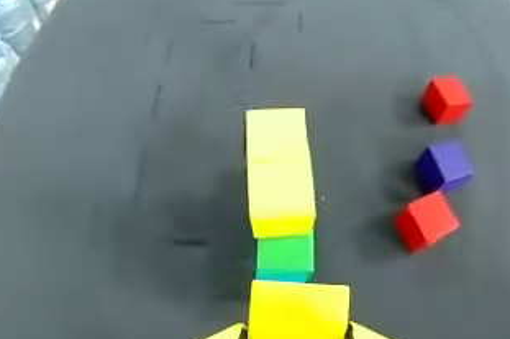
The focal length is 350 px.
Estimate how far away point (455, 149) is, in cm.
24.6
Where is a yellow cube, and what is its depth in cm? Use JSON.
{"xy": [299, 320], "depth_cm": 10.5}
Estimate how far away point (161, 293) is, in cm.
22.4
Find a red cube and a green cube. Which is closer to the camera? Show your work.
Red cube: pixel (427, 221), depth: about 22.3 cm
Green cube: pixel (284, 259), depth: about 17.9 cm
Comparison: 17.9 < 22.3
Closer to the camera: green cube
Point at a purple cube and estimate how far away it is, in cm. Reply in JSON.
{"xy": [445, 169], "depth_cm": 23.8}
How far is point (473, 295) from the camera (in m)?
0.23
